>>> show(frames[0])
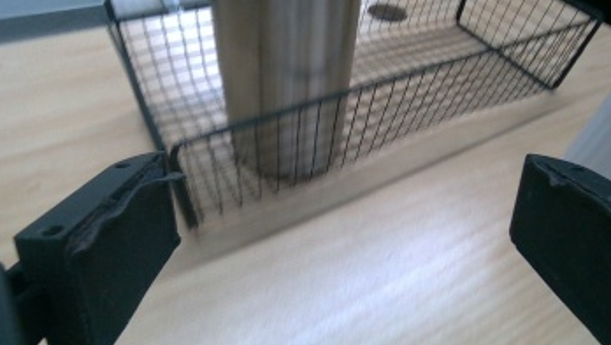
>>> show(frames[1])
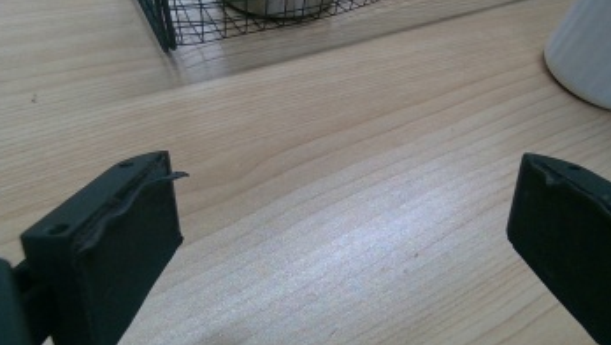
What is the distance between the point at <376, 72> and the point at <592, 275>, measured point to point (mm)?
approximately 185 millimeters
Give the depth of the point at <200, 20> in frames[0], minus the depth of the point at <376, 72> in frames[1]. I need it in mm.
190 millimeters
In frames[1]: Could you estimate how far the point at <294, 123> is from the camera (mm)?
approximately 204 millimeters
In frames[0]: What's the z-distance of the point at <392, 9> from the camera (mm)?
approximately 464 millimeters
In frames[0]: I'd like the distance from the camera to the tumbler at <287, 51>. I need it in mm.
approximately 202 millimeters
